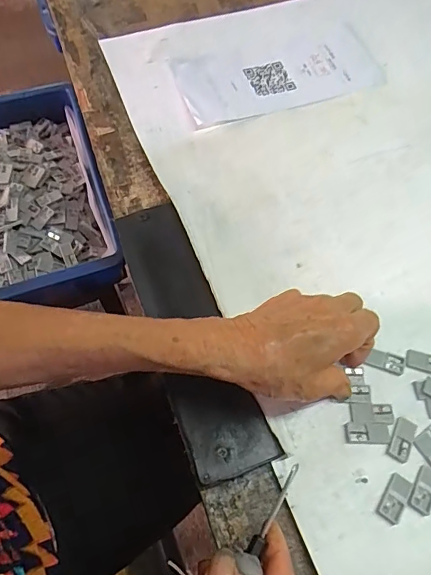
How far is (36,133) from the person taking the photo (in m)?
0.600

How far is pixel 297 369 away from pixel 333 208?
19.0 centimetres

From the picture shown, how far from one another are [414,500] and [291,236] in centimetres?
20.9

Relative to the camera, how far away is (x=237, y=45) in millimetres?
478

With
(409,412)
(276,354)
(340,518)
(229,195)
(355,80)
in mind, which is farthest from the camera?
(355,80)

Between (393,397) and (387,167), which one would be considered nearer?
(393,397)

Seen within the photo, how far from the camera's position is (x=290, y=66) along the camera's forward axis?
462mm

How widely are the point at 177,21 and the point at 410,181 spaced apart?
1.023 ft

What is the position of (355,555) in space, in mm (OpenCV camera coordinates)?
(84, 161, 266)

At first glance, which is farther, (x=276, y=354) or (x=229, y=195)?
(x=229, y=195)

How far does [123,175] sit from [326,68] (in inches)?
9.68

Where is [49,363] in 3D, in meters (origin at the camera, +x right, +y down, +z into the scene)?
(-0.096, 0.044, 0.254)

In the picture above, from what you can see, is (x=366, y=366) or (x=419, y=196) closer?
(x=366, y=366)

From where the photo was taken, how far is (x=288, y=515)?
0.281 metres

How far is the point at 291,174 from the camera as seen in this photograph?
399 millimetres

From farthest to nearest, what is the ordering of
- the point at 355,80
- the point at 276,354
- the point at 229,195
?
the point at 355,80
the point at 229,195
the point at 276,354

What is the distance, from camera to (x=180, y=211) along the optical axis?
0.356 meters

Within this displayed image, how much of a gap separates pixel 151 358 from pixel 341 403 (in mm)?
146

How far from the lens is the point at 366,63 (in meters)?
0.468

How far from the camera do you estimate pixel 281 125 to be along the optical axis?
0.430 m

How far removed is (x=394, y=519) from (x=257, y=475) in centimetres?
8.8

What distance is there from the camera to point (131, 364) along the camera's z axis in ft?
0.839

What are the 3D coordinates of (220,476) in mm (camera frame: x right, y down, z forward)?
(3, 119, 279)
